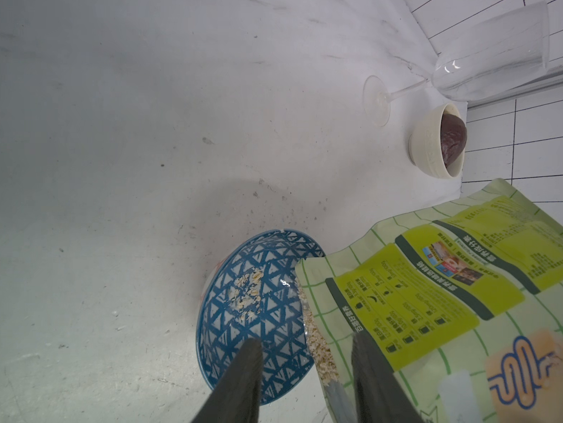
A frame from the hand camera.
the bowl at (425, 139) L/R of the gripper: Right
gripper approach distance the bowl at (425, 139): 31.2 cm
